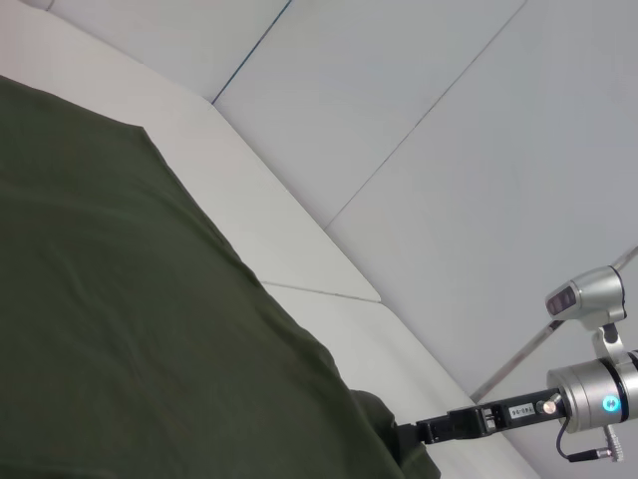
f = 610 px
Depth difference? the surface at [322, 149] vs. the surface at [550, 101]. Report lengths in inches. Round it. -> About 8 inches.
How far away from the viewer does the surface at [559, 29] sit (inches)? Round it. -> About 37 inches.
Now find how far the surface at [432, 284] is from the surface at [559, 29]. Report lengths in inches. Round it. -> About 17 inches.
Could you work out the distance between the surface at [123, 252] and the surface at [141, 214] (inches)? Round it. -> About 4 inches.
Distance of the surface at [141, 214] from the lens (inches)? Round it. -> About 24 inches.
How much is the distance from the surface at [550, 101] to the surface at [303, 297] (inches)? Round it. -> About 20 inches.
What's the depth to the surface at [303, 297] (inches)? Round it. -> About 30 inches.
